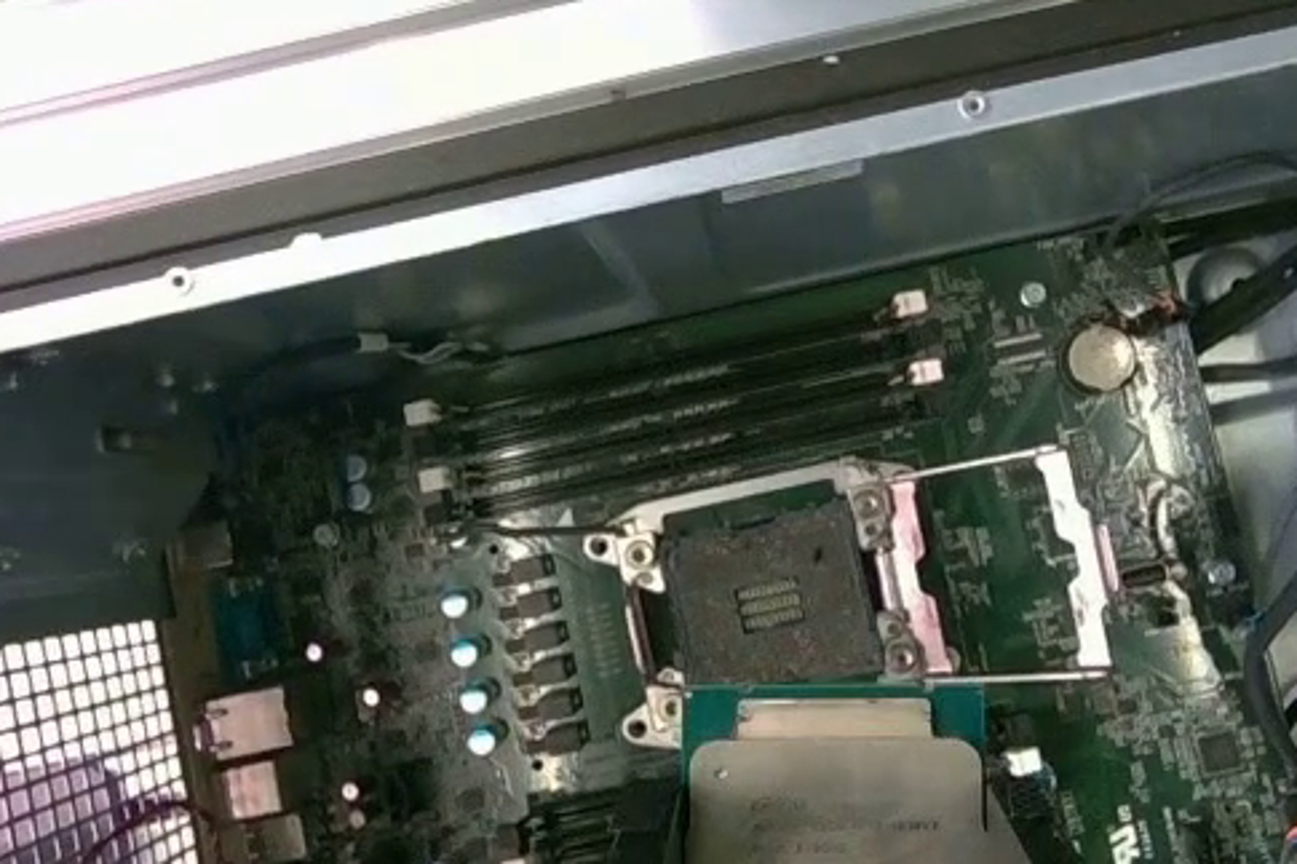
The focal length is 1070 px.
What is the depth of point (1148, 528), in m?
0.320
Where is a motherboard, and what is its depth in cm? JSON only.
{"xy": [939, 472], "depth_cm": 32.2}
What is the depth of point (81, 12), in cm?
35.2
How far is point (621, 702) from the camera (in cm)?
31.9
